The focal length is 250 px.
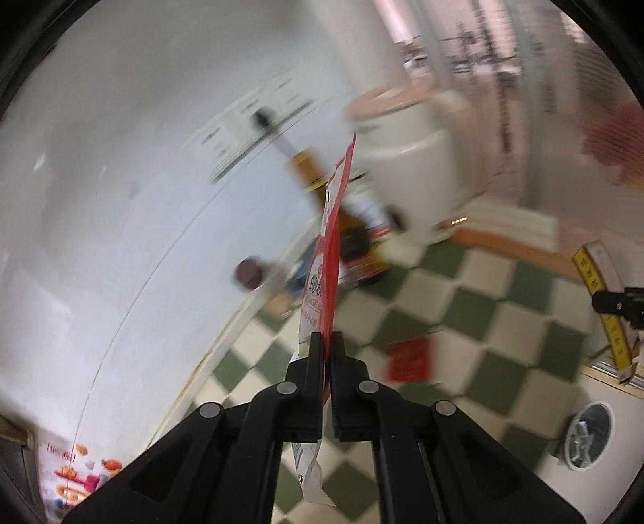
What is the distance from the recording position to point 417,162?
32.1 centimetres

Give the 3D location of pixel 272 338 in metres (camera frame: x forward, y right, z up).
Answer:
(0.469, -0.104, -0.131)

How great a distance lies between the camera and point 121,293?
328 mm

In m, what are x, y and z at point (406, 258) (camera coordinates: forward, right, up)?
(0.429, 0.148, 0.026)

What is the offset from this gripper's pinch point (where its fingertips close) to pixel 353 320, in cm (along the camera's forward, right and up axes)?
(27.7, 5.0, -4.6)

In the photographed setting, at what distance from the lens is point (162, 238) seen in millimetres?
364

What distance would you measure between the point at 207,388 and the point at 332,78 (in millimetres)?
799

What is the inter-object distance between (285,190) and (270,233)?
98mm

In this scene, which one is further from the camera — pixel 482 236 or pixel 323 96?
pixel 323 96

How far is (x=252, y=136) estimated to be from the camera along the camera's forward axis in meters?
0.419

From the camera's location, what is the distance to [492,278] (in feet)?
1.046

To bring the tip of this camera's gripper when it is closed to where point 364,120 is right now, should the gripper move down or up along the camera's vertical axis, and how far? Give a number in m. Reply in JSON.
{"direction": "up", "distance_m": 0.253}

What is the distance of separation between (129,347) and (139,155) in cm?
35.5

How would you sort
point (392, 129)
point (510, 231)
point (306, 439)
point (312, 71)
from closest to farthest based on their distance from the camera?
point (306, 439)
point (392, 129)
point (510, 231)
point (312, 71)

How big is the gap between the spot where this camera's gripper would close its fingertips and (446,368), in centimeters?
24.6

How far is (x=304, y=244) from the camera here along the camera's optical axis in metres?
0.573

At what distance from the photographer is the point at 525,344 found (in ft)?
0.791

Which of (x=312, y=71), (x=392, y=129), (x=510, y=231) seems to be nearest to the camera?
(x=392, y=129)

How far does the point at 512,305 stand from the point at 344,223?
293 millimetres

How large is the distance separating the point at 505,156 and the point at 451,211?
0.810ft

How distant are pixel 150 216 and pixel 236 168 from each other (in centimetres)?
18.6

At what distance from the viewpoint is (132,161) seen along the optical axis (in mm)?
285

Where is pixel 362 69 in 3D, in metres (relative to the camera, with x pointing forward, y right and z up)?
(0.374, 0.079, 0.417)

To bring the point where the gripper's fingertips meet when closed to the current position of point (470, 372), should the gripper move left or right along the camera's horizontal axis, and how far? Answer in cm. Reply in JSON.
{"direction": "right", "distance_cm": 19.4}

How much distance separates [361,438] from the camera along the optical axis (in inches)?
2.60

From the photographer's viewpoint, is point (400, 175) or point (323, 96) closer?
point (400, 175)

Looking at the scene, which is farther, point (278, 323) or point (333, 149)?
point (333, 149)
